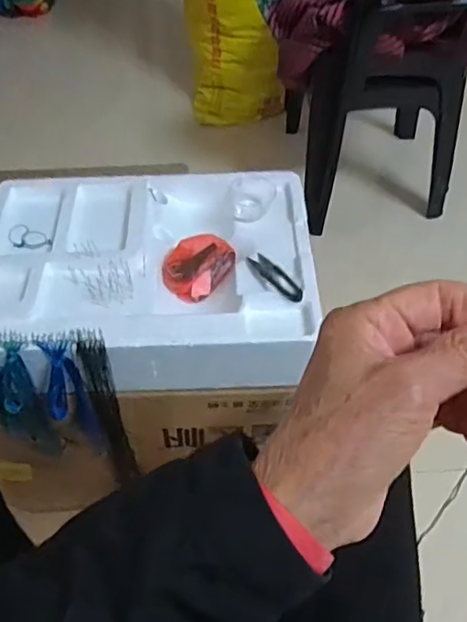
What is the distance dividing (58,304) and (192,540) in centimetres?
50.0

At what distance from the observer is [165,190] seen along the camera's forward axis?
80.1cm

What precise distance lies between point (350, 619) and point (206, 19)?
1497 millimetres

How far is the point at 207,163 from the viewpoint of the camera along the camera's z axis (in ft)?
6.704

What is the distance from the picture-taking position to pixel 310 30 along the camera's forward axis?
107.1 cm

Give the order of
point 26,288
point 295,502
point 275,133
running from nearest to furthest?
point 295,502, point 26,288, point 275,133

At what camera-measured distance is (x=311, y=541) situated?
0.211 meters

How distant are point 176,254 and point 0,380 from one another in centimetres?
24.6

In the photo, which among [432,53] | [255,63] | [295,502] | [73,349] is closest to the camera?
[295,502]

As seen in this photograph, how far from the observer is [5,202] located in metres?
0.766

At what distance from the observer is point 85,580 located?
215 millimetres

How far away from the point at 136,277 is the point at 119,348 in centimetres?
10.7

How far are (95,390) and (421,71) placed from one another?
866mm

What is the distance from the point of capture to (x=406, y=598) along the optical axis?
467 mm

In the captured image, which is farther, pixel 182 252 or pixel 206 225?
pixel 206 225

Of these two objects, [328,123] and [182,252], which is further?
[328,123]

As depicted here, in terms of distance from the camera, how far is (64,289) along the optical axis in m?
0.680

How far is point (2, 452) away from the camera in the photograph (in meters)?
0.745

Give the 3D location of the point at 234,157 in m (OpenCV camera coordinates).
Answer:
(0.004, -0.510, 2.004)

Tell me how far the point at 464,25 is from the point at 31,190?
787 mm

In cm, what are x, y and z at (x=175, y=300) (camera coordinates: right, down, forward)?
(-6.9, -1.2, 69.5)

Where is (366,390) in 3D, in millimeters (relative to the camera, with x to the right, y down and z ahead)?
(48, 29, 212)

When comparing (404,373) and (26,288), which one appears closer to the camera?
(404,373)
